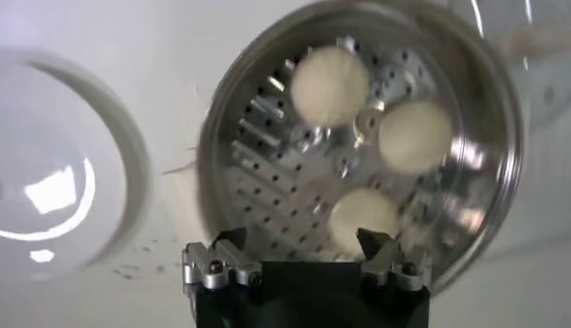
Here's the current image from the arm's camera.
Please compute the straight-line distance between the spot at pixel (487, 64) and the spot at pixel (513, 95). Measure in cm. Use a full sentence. The Euclidean distance from the spot at pixel (487, 64) to the spot at pixel (513, 95) measures 3.6 cm.
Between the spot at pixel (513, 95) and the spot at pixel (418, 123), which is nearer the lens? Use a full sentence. Looking at the spot at pixel (418, 123) and the spot at pixel (513, 95), what sits nearer the lens is the spot at pixel (513, 95).
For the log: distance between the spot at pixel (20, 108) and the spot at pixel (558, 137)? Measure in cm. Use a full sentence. The segment joining the spot at pixel (20, 108) and the spot at pixel (558, 137) has a length of 85.8 cm.
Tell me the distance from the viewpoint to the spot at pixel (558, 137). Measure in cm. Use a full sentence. The estimated depth of the spot at pixel (558, 137) from the camera is 51.5 cm.
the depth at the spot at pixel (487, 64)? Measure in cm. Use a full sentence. The depth at the spot at pixel (487, 64) is 24.9 cm.
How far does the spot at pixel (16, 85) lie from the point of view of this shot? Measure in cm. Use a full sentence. From where the picture was taken, the spot at pixel (16, 85) is about 39.1 cm away.
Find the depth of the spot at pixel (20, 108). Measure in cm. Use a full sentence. The estimated depth of the spot at pixel (20, 108) from the camera is 40.3 cm.
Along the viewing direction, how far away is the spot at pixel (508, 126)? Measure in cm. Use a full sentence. From the viewpoint of this photo, the spot at pixel (508, 126) is 26.6 cm away.
